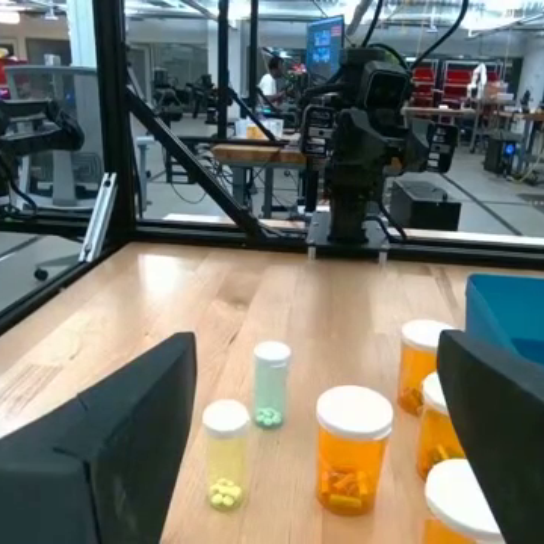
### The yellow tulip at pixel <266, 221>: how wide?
Not in frame.

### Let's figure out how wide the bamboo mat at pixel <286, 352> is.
Not in view.

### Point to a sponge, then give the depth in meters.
Not visible.

